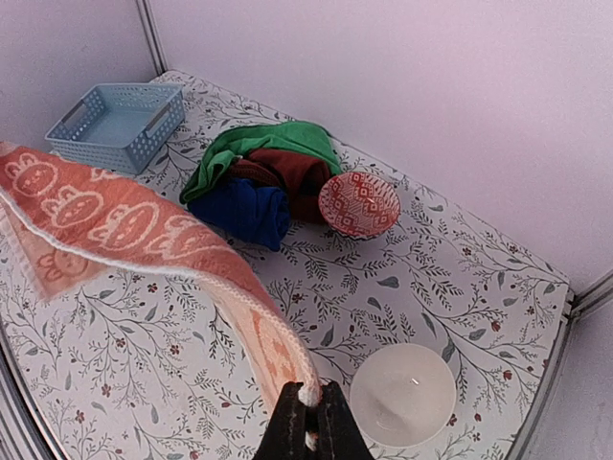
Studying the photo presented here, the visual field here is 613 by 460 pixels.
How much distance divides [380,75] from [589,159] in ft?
1.07

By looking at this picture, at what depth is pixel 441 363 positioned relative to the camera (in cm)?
31.8

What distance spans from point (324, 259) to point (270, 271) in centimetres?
7.9

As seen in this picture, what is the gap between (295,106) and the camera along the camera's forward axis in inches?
24.77

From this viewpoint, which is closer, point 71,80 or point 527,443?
point 527,443

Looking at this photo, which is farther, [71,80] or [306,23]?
[71,80]

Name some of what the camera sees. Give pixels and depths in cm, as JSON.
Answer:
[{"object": "rust-brown towel", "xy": [292, 174], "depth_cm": 47.7}]

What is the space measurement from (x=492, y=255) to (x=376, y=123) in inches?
11.45

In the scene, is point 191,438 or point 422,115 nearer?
point 191,438

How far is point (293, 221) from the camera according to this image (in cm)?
50.7

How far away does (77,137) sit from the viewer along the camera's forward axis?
2.101 feet

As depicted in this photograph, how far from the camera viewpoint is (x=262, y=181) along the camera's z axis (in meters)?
0.46

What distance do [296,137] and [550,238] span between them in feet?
1.53

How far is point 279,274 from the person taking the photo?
0.46m

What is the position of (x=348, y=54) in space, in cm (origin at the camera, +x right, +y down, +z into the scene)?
(6.3, -27.4, 46.4)

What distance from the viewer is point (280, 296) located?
1.431ft

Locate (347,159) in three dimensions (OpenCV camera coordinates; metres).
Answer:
(0.071, -0.125, 0.586)

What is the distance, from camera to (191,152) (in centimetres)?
60.6
